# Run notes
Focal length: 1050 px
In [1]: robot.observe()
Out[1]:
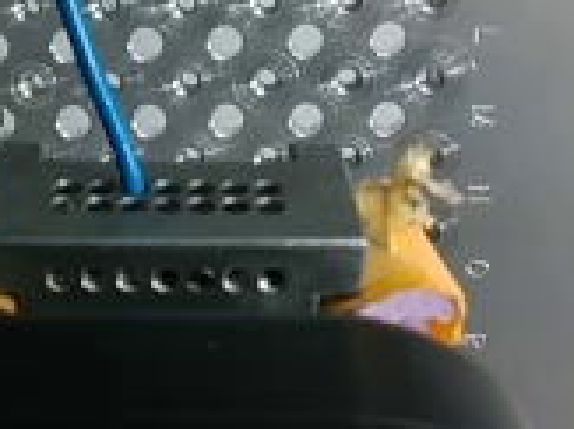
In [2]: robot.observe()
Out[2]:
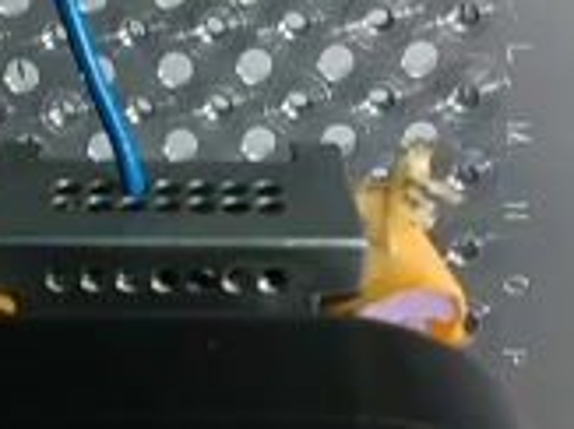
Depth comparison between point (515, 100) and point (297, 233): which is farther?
Point (515, 100)

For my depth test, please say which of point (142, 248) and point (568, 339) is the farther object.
Point (568, 339)

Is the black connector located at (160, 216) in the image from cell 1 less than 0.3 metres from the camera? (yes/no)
Yes

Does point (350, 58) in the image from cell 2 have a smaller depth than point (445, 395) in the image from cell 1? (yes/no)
No

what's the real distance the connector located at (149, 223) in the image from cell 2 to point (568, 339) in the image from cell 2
0.189 metres

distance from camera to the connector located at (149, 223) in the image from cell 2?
0.120 metres

